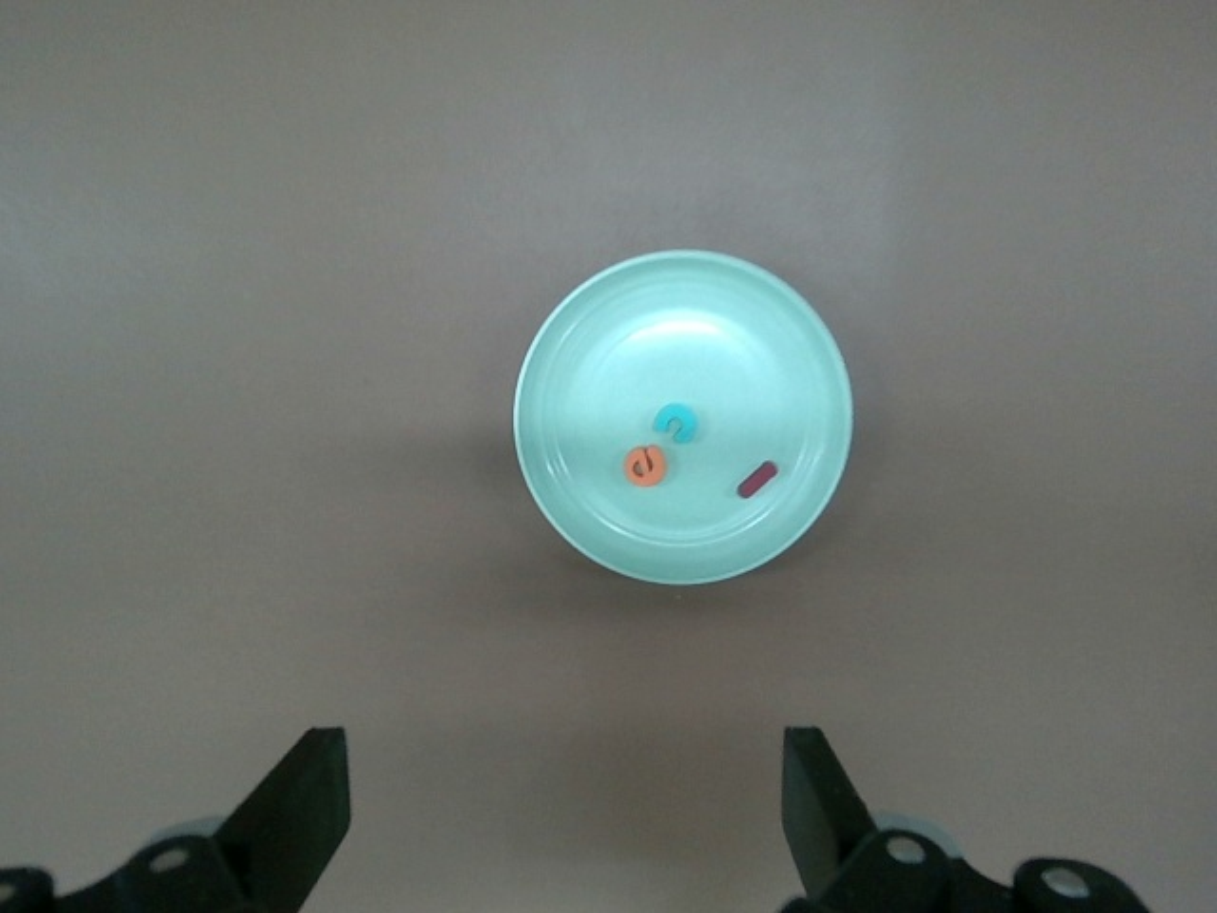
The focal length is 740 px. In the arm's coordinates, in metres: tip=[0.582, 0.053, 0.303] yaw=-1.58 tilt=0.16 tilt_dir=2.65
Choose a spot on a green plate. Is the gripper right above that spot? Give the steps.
Green plate: pixel (687, 362)
Where the gripper would land: (633, 456)
Error right in the picture ~ 0.033 m
Error up in the picture ~ 0.056 m
Picture right, in the arm's axes = (cos(yaw), sin(yaw)) = (cos(-1.58), sin(-1.58)) = (-0.009, -1.000)
Picture up, in the arm's axes = (-sin(yaw), cos(yaw)) = (1.000, -0.009)
Move = error right * picture right + error up * picture up = 0.033 * (-0.009, -1.000) + 0.056 * (1.000, -0.009) = (0.056, -0.034) m
Target = tip + move = (0.582, 0.053) + (0.056, -0.034) = (0.638, 0.019) m
Length of the move = sqrt(0.056**2 + (-0.034)**2) = 0.066 m
Lined up (within 0.02 m)? 0.066 >= 0.02, so no
